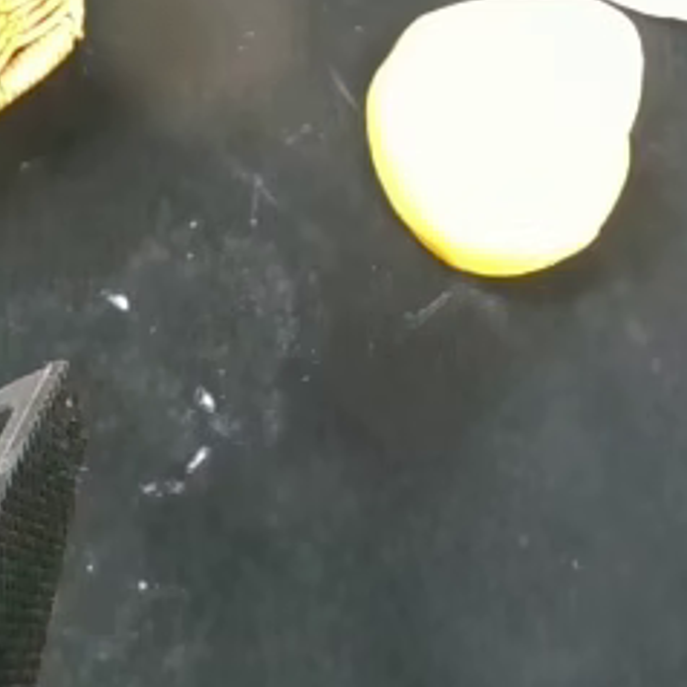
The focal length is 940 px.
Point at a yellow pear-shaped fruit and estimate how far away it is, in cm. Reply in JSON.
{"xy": [500, 108], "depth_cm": 24.0}
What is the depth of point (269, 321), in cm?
25.8
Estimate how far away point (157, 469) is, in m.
0.243
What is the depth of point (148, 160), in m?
0.267
